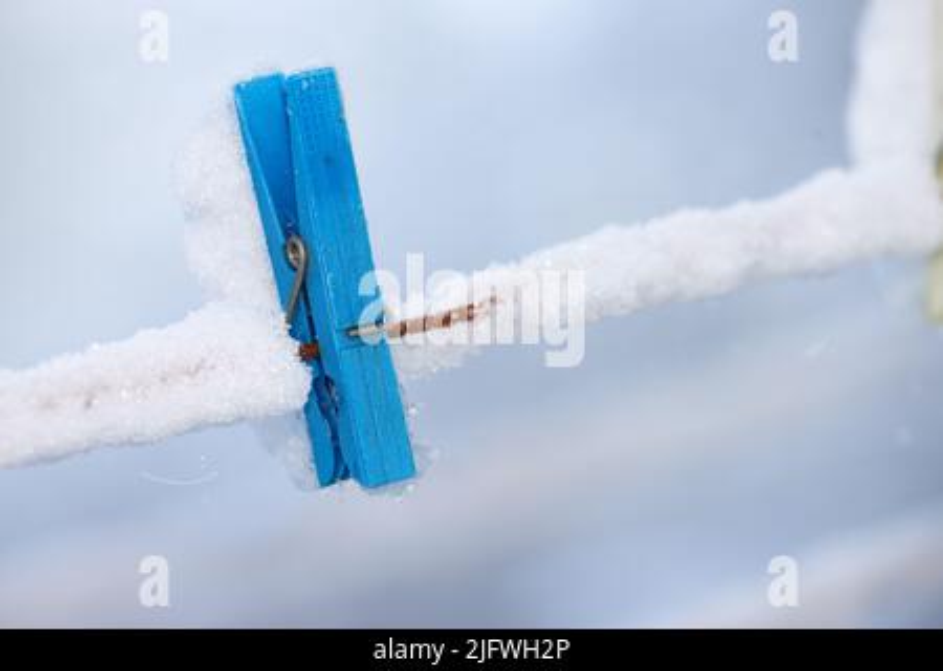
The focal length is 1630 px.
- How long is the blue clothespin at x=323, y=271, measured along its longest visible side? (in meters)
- Around 0.07m.
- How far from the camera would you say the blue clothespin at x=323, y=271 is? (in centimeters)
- Around 27cm.
